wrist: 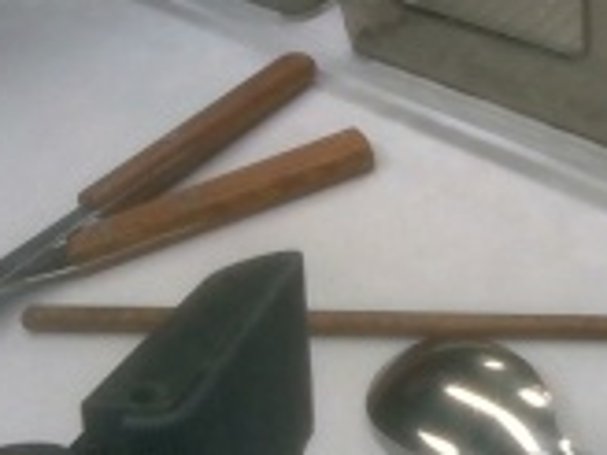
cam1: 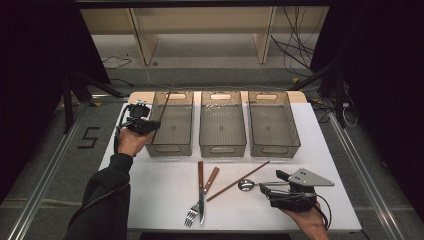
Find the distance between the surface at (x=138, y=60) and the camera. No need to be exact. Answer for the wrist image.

364mm

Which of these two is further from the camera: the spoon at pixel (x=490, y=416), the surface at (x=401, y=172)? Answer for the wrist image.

the surface at (x=401, y=172)

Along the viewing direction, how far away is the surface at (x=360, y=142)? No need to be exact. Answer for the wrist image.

270mm

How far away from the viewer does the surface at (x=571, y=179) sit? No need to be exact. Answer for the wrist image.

247mm

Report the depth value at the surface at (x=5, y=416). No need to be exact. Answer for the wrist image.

239mm

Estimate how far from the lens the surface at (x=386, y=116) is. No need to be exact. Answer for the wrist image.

294mm

